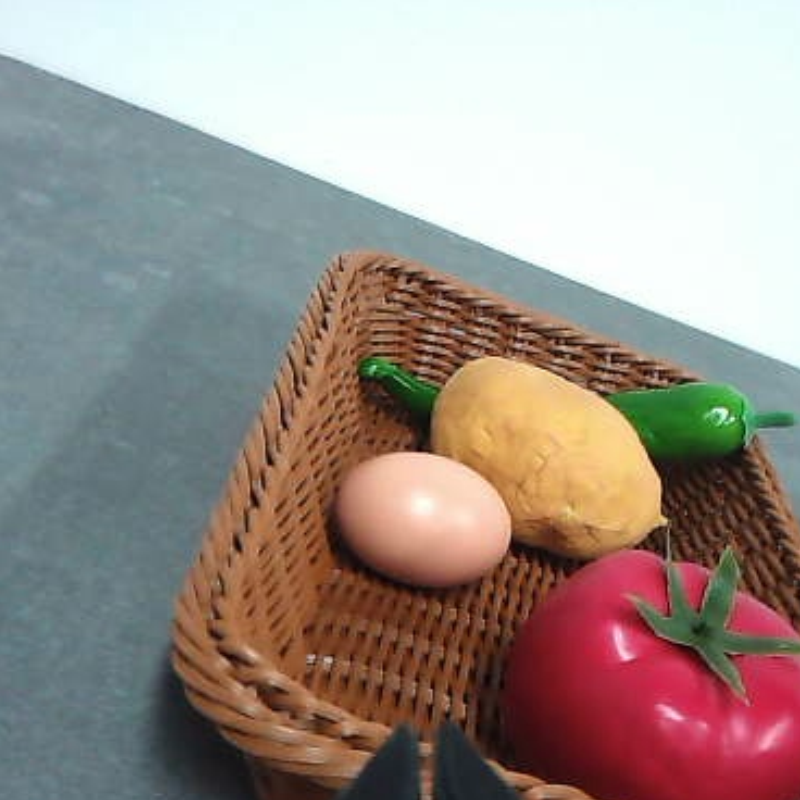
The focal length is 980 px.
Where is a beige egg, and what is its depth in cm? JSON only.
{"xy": [422, 518], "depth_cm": 31.1}
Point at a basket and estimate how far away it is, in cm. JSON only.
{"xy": [288, 511], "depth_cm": 27.2}
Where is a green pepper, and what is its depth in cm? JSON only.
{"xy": [688, 418], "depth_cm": 40.2}
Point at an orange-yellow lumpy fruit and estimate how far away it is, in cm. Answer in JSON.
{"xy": [553, 455], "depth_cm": 34.5}
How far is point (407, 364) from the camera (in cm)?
44.3
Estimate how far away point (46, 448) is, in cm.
33.7
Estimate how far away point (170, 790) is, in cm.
24.6
